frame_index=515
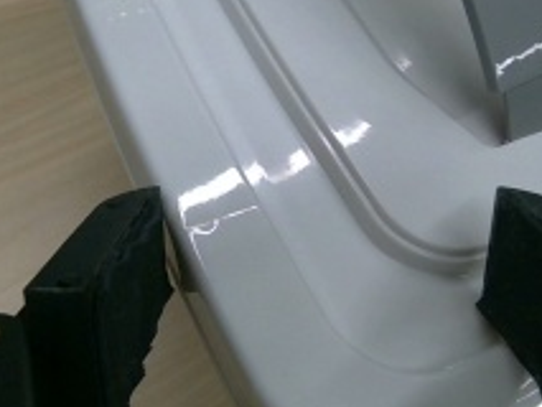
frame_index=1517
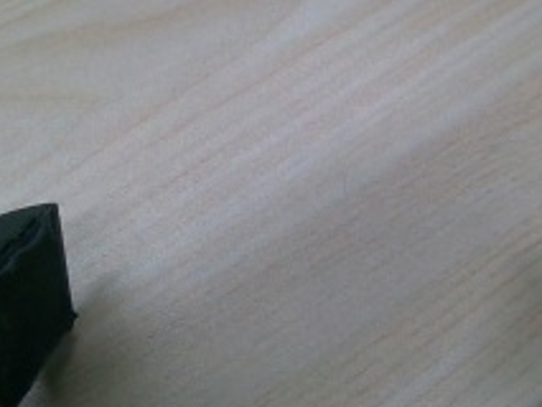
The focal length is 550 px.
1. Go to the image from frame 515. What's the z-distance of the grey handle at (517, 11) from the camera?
I'd estimate 121 mm.
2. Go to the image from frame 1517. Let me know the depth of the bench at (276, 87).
It's 121 mm away.
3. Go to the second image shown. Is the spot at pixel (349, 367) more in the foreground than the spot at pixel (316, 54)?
yes
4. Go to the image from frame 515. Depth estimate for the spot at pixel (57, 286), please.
The spot at pixel (57, 286) sits about 70 mm away.
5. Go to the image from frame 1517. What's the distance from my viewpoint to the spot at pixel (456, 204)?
Close to 108 mm.
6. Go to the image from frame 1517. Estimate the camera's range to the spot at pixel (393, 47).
I'd estimate 126 mm.
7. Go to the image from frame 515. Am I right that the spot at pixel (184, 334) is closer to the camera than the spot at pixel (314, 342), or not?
no
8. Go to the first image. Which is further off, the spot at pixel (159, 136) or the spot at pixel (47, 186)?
The spot at pixel (47, 186).
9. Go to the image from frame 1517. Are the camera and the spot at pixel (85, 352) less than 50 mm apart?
no
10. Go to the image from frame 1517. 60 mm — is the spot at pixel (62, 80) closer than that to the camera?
no
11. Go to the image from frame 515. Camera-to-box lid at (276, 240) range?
About 103 mm.
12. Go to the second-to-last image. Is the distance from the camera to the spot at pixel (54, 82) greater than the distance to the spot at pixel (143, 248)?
yes
